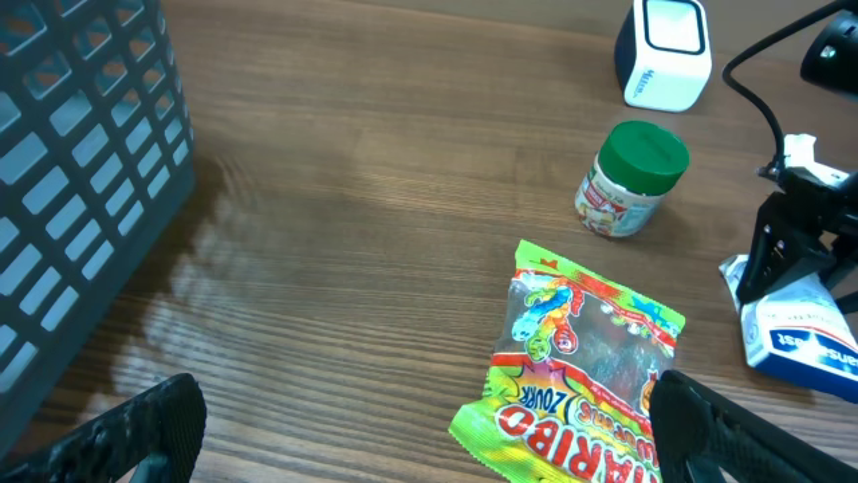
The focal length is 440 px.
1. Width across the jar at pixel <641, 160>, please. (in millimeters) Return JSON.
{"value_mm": 62}
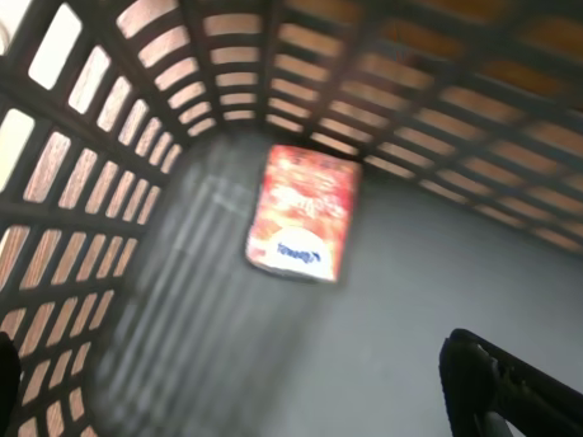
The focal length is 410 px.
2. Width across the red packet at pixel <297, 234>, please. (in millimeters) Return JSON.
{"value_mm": 56}
